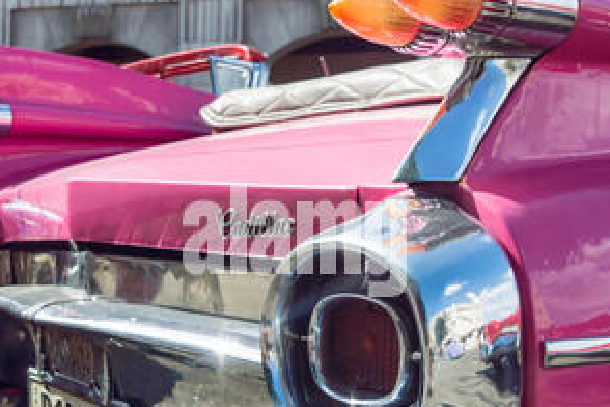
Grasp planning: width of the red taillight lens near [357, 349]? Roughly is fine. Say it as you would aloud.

fifteen centimetres

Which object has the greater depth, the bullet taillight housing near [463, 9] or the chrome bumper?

the chrome bumper

